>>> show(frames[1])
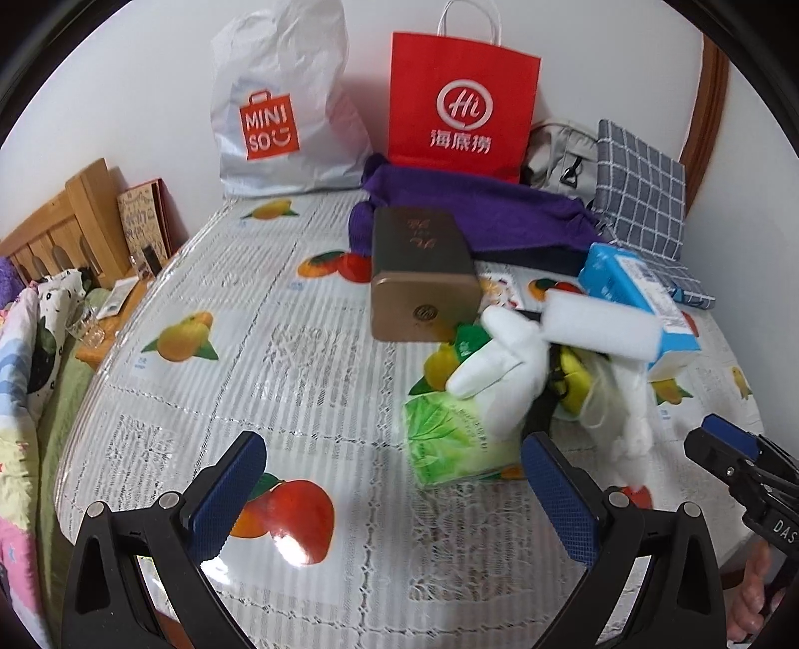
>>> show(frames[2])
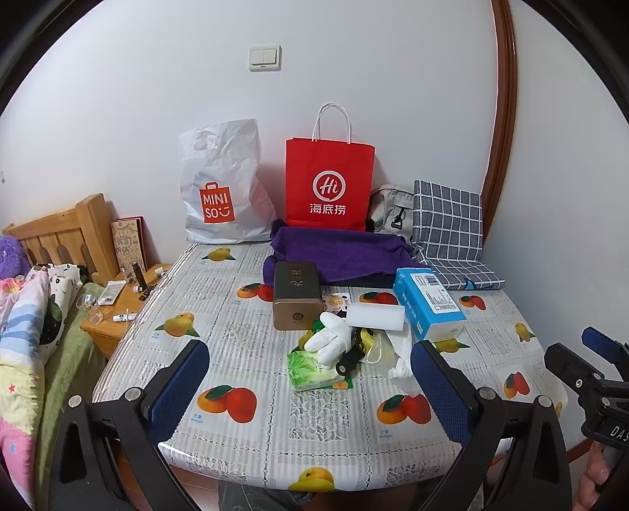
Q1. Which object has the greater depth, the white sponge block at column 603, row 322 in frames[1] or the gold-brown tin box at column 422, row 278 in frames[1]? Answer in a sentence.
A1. Ranking the white sponge block at column 603, row 322 in frames[1] and the gold-brown tin box at column 422, row 278 in frames[1] by depth, the farther comes out as the gold-brown tin box.

